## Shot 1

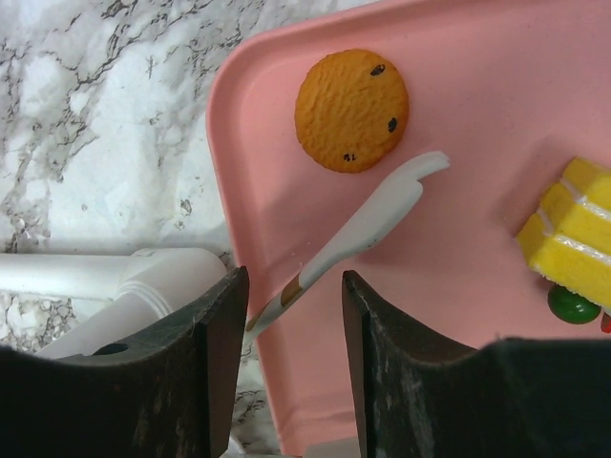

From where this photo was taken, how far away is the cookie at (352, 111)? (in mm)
132 mm.
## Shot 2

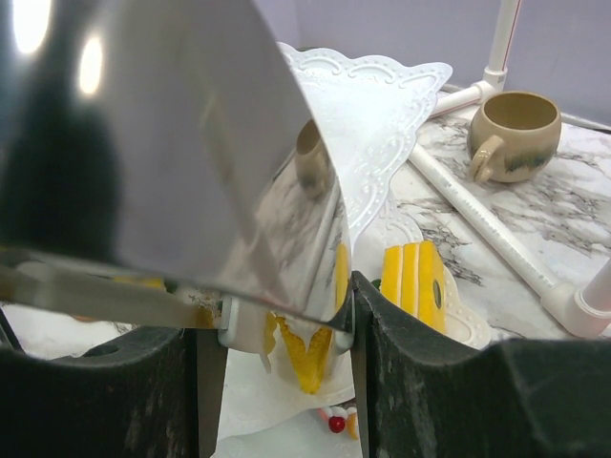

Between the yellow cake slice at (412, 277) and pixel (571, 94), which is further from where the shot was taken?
Pixel (571, 94).
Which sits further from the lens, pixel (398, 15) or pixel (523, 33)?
Pixel (398, 15).
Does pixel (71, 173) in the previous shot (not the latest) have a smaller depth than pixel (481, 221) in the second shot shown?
Yep.
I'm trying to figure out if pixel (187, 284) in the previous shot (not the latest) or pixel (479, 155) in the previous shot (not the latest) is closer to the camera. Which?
Pixel (479, 155) in the previous shot (not the latest).
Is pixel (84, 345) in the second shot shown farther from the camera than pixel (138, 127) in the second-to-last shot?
Yep.
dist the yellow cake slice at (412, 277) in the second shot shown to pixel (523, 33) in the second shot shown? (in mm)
507 mm.
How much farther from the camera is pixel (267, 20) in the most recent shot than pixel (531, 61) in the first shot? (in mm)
647 mm.
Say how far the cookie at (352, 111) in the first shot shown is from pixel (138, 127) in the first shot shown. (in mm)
111 mm.
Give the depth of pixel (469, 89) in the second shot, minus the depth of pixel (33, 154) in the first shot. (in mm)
372 mm.
